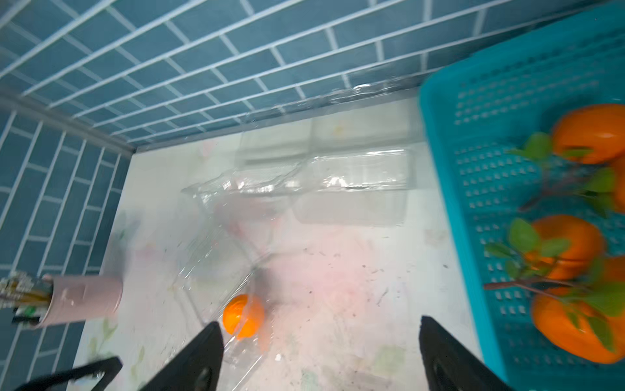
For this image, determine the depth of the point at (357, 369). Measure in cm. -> About 30.3 cm.
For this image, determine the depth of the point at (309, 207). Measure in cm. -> About 39.4 cm.
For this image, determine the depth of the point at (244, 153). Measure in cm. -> About 48.7 cm.
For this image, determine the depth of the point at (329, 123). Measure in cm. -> About 42.4 cm.
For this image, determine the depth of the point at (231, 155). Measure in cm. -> About 50.2 cm.
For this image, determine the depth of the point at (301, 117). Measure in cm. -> About 45.3 cm.
